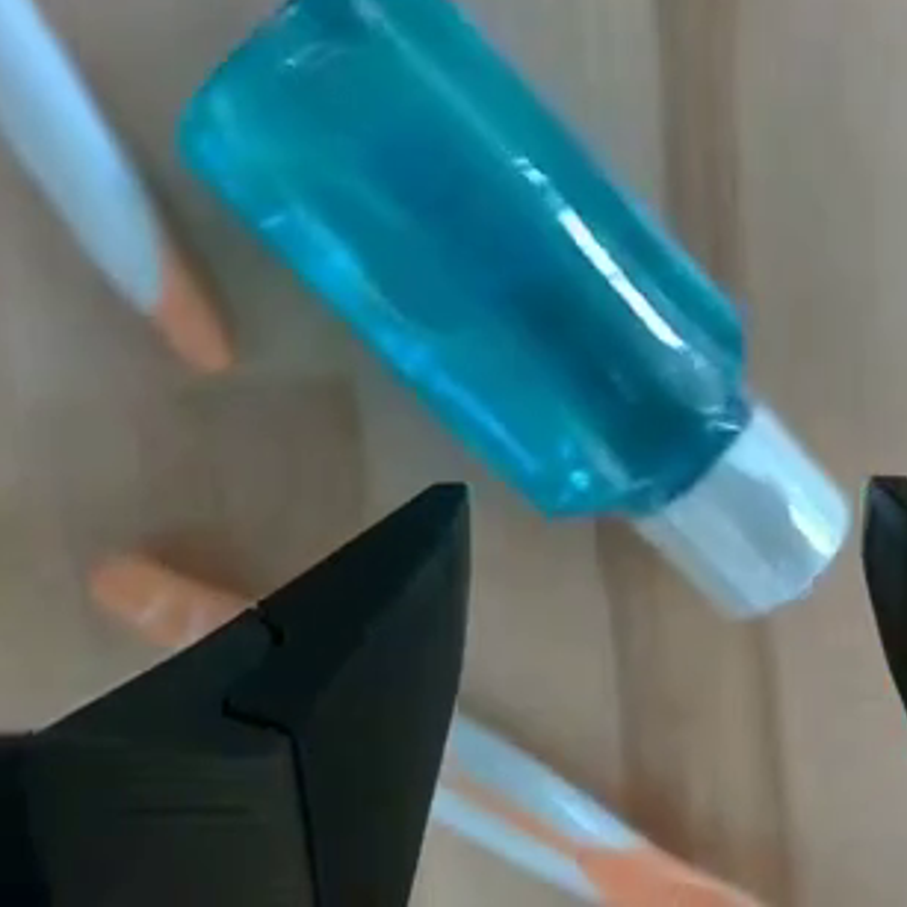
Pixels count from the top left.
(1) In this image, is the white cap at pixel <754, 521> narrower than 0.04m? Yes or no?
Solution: yes
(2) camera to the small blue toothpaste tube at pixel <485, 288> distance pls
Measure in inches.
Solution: Around 4.3in.
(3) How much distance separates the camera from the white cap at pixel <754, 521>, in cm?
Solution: I'd say 11.7cm.
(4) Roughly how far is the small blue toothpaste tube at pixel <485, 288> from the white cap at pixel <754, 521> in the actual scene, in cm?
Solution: ~4.3cm
